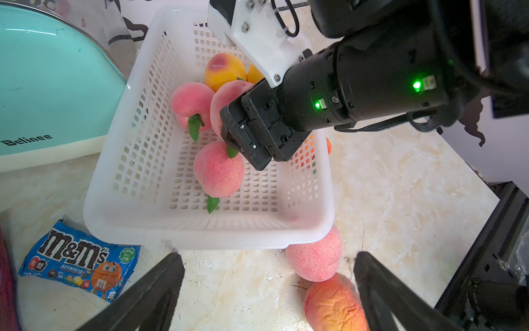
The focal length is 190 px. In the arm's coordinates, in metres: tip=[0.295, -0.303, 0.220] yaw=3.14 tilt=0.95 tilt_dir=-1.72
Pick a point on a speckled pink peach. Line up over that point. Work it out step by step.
Speckled pink peach: pixel (219, 171)
Spot straight below the gripper: (239, 260)
Error right in the image ≈ -0.038 m
Error up in the image ≈ 0.098 m
Image right, in the arm's axes = (cos(yaw), sin(yaw)) = (cos(3.14), sin(3.14)) = (-1.000, 0.002)
Image up, in the arm's axes = (-sin(yaw), cos(yaw)) = (-0.002, -1.000)
Move = error right · image right + error up · image up = -0.038 · (-1.000, 0.002) + 0.098 · (-0.002, -1.000) = (0.038, -0.098) m
Goal = tip + move = (0.295, -0.303) + (0.038, -0.098) = (0.333, -0.401) m
Length of the move = √(0.038² + (-0.098)²) = 0.105 m
Lined up before the move (within 0.02 m)? 0.105 ≥ 0.02, so no
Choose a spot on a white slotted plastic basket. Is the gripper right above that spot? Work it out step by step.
White slotted plastic basket: pixel (146, 195)
Spot straight below the gripper: (239, 260)
Error right in the image ≈ -0.131 m
Error up in the image ≈ 0.072 m
Image right, in the arm's axes = (cos(yaw), sin(yaw)) = (cos(3.14), sin(3.14)) = (-1.000, 0.002)
Image up, in the arm's axes = (-sin(yaw), cos(yaw)) = (-0.002, -1.000)
Move = error right · image right + error up · image up = -0.131 · (-1.000, 0.002) + 0.072 · (-0.002, -1.000) = (0.131, -0.072) m
Goal = tip + move = (0.295, -0.303) + (0.131, -0.072) = (0.426, -0.375) m
Length of the move = √(0.131² + (-0.072)²) = 0.149 m
Lined up (within 0.02 m)? 0.149 ≥ 0.02, so no
